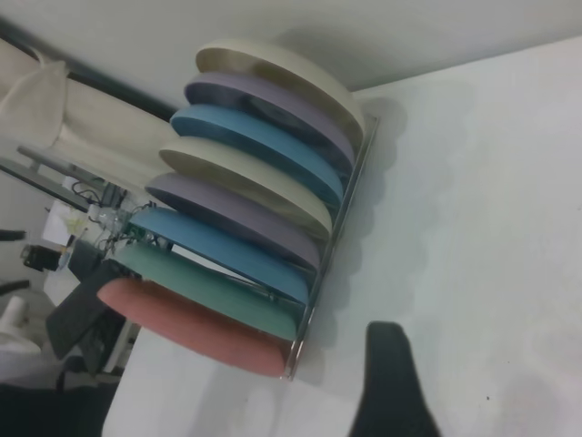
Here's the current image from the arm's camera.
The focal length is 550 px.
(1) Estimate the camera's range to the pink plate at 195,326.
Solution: about 19.4 inches
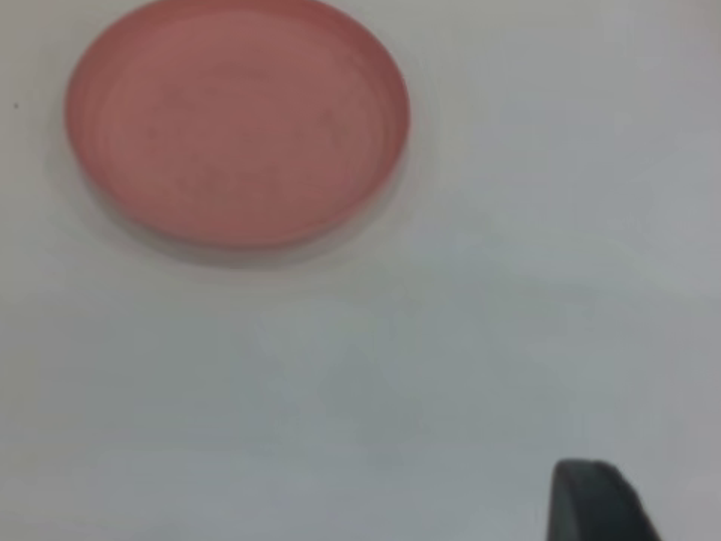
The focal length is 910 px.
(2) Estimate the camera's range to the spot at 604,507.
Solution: about 4.3 inches
